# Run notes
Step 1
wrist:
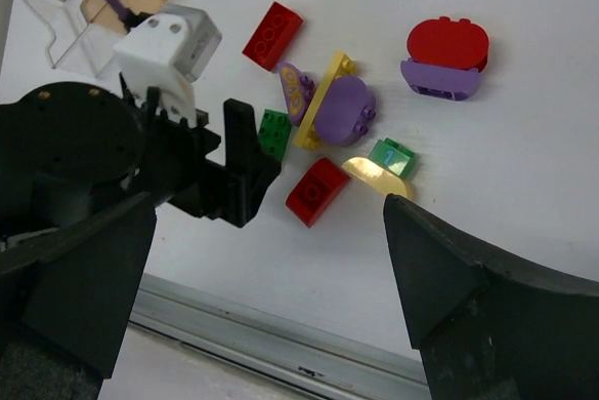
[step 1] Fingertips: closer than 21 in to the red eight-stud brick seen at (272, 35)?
Yes
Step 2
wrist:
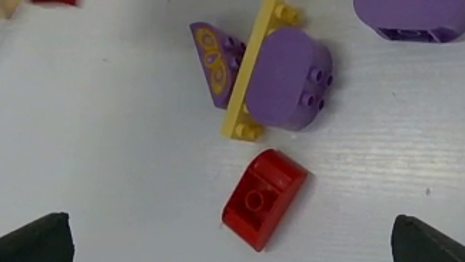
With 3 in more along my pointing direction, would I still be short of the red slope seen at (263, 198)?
Yes
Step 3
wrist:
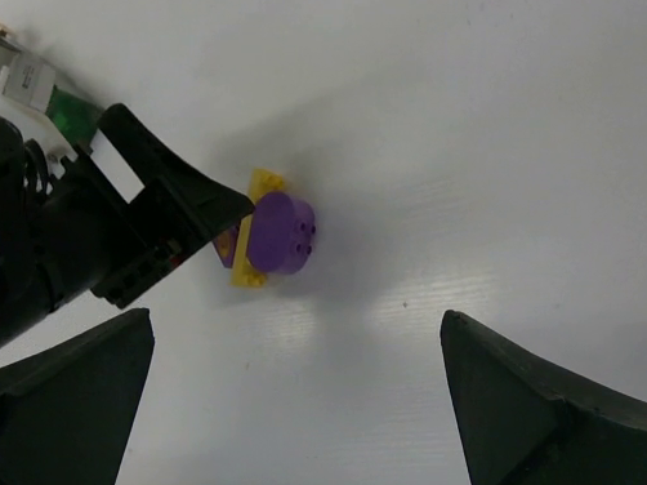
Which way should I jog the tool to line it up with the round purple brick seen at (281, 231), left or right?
left
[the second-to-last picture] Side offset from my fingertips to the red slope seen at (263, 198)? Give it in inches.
0.5 to the right
